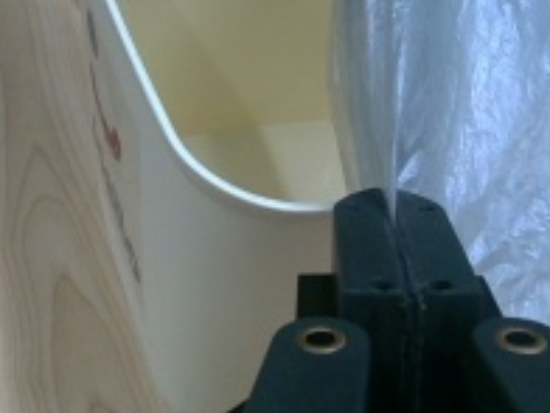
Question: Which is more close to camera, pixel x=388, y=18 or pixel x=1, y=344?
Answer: Pixel x=388, y=18

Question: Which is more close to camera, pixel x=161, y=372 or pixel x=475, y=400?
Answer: Pixel x=475, y=400

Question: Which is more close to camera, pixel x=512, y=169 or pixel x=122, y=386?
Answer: Pixel x=512, y=169

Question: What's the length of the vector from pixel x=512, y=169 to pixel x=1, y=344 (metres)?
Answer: 0.194 metres

